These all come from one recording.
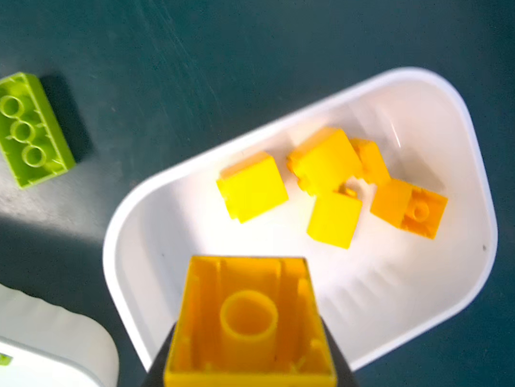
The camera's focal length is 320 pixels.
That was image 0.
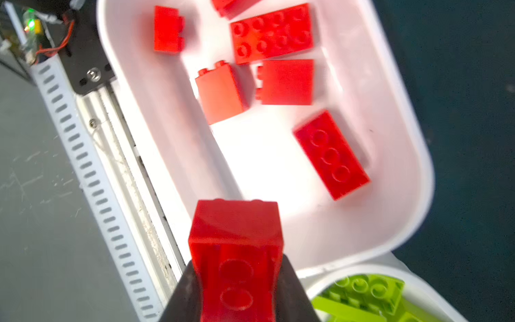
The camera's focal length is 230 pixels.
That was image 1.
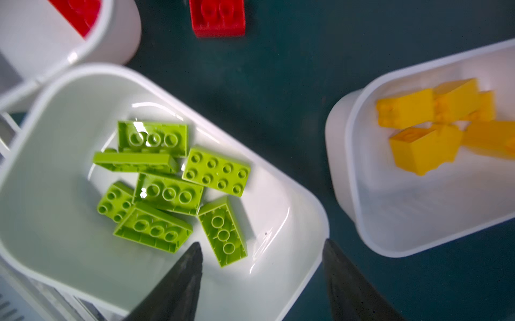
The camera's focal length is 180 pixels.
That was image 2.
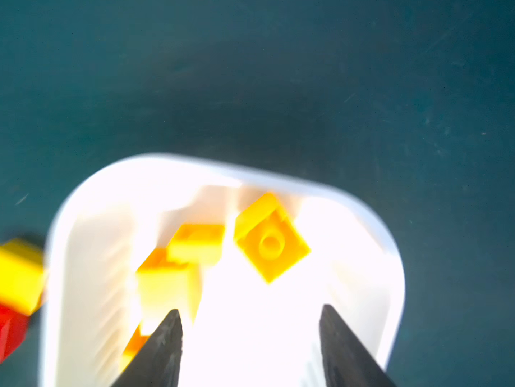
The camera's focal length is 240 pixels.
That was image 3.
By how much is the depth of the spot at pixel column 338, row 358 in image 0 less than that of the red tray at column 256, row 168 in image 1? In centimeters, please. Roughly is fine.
14
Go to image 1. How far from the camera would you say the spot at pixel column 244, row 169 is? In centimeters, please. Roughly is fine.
23
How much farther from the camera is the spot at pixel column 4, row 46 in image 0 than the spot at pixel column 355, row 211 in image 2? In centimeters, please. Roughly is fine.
4
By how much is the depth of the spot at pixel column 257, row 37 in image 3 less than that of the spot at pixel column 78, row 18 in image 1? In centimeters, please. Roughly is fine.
4
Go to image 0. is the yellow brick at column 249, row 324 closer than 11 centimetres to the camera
yes
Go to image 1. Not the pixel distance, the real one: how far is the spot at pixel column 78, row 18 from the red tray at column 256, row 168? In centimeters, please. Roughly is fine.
22
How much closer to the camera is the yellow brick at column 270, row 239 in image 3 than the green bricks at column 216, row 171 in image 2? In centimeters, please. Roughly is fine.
5
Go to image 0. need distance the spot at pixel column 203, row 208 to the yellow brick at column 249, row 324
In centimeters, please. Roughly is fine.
17
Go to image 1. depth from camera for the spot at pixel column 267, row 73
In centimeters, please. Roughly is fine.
17
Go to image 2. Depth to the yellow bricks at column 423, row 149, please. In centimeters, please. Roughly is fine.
20
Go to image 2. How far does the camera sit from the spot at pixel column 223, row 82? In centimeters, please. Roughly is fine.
19
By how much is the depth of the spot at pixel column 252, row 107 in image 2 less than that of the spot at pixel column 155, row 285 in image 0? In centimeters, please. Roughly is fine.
3
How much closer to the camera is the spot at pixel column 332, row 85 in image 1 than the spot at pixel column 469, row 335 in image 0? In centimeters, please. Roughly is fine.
13
